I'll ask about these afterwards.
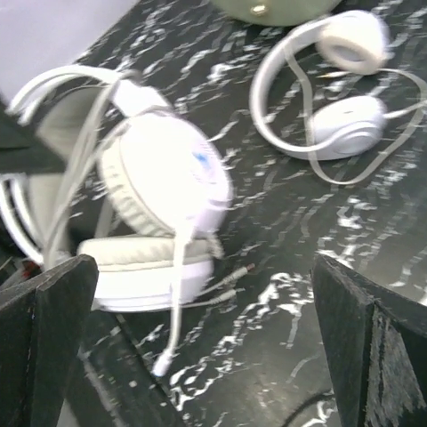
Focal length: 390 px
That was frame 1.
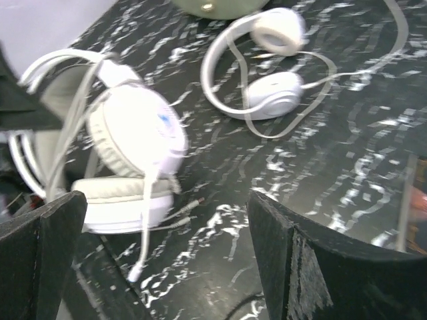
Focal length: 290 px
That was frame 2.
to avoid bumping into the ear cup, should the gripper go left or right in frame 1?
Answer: right
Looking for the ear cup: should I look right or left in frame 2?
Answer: left
